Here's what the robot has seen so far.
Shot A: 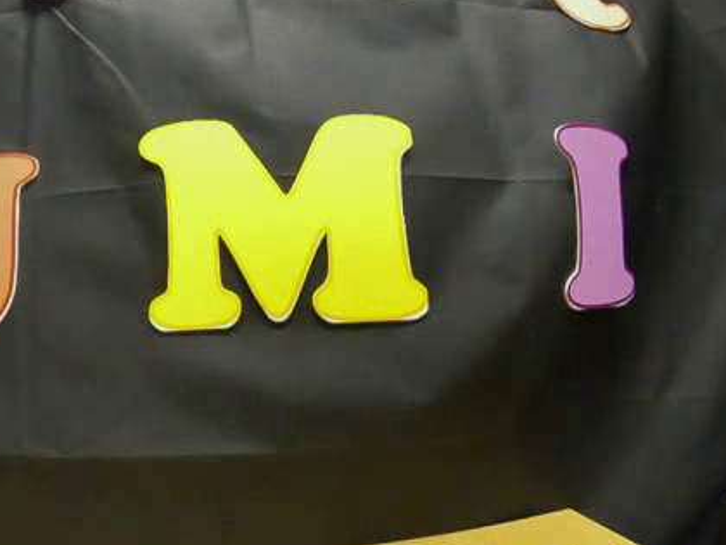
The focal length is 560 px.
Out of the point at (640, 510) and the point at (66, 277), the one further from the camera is the point at (640, 510).
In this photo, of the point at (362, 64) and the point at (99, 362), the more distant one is the point at (362, 64).
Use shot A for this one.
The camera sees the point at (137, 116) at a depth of 0.64 m.
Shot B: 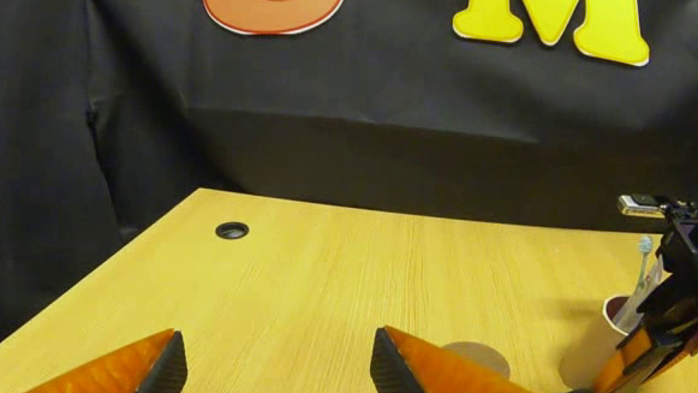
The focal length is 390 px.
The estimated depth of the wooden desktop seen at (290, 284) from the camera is 0.44 m.
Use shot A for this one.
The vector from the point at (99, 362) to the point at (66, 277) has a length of 0.12 m.
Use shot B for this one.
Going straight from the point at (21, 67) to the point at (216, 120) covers 0.38 m.
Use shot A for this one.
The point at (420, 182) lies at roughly 0.72 m from the camera.
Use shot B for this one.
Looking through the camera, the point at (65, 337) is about 0.29 m away.
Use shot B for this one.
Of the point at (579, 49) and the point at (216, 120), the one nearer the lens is the point at (579, 49).
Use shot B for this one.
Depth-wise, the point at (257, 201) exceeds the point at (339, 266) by 0.15 m.
